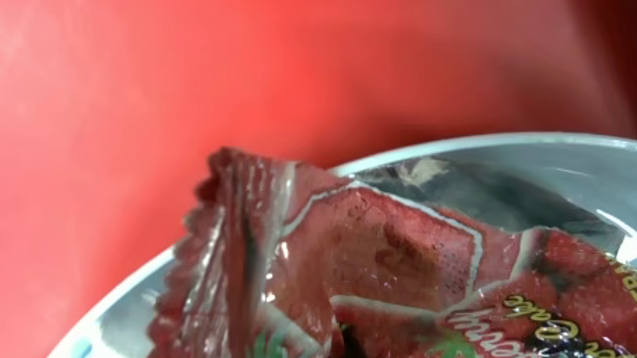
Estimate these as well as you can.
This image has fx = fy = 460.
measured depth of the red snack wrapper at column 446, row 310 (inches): 4
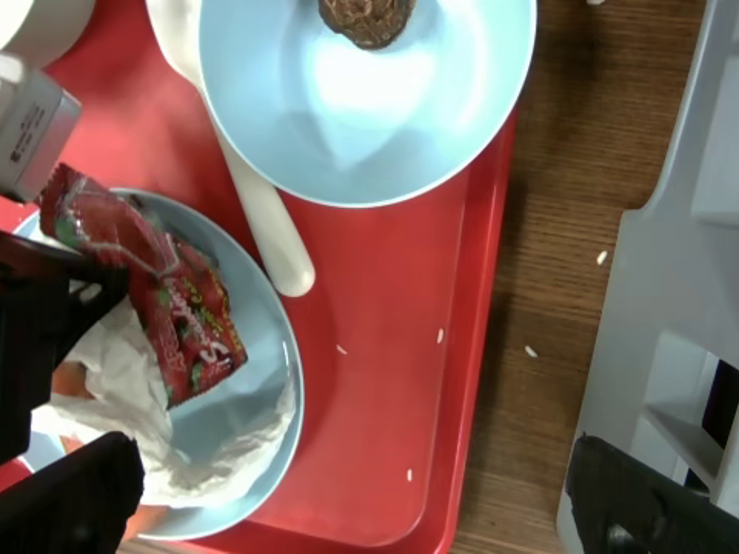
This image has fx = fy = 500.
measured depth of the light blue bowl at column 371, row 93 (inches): 8
